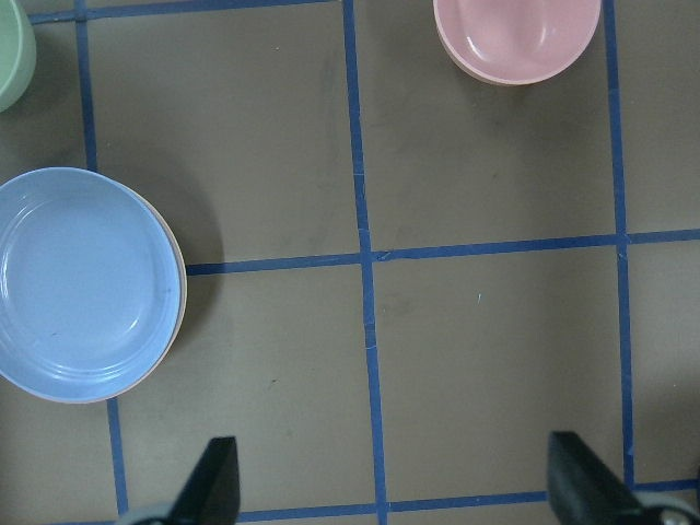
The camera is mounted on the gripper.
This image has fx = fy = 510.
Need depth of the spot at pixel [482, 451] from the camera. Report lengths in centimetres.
48.3 centimetres from the camera.

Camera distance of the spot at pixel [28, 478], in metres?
Roughly 0.482 metres from the viewpoint.

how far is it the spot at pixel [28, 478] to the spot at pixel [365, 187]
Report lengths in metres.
Just about 0.423 metres.

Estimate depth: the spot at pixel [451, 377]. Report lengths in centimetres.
About 47.8 centimetres from the camera.

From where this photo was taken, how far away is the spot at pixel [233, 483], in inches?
I'd say 5.5 inches.

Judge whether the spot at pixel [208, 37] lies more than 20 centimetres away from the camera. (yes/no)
yes

